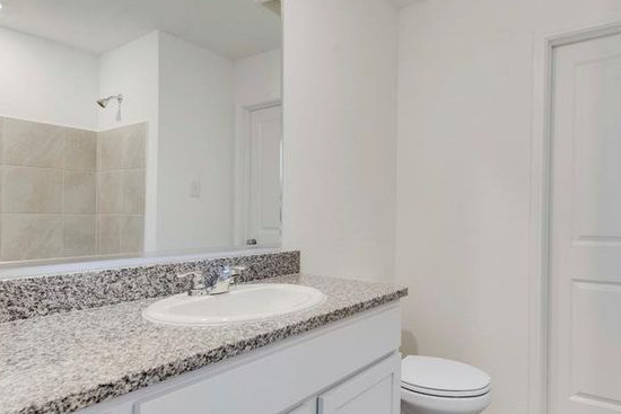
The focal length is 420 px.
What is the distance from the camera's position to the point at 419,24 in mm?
2333

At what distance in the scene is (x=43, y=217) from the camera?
48.3 inches

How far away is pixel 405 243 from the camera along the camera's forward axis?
7.73ft

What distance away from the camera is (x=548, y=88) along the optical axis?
6.08ft

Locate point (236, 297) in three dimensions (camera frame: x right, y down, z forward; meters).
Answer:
(-0.22, 0.29, 1.36)

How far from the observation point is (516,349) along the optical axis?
6.19 ft

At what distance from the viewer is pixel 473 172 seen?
2075 mm

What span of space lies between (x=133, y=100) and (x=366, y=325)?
38.7 inches

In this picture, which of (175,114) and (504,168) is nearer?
(175,114)

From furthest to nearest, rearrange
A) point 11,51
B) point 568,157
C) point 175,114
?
point 568,157 → point 175,114 → point 11,51

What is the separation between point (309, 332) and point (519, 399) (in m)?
1.47

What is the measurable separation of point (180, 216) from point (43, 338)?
645mm

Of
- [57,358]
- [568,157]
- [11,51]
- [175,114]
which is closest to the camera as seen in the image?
[57,358]

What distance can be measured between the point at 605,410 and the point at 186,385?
6.27 feet

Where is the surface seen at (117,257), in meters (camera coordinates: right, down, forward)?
(-0.55, 0.15, 1.35)

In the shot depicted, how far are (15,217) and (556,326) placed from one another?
6.92 ft

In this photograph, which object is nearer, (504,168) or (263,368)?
(263,368)

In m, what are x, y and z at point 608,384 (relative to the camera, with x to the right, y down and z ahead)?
(1.37, 0.82, 1.68)

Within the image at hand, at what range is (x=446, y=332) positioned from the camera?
7.06 ft

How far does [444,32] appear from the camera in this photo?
2.22 metres

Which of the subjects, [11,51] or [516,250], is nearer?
[11,51]

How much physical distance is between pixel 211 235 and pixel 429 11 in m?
1.72

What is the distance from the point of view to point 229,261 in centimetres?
151
